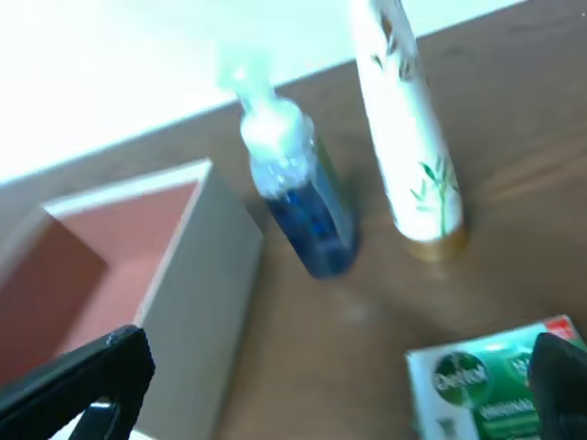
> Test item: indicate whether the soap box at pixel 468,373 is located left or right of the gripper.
right
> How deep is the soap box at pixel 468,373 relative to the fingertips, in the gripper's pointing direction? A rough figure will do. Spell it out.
seventy-eight millimetres
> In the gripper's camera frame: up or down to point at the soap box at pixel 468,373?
down
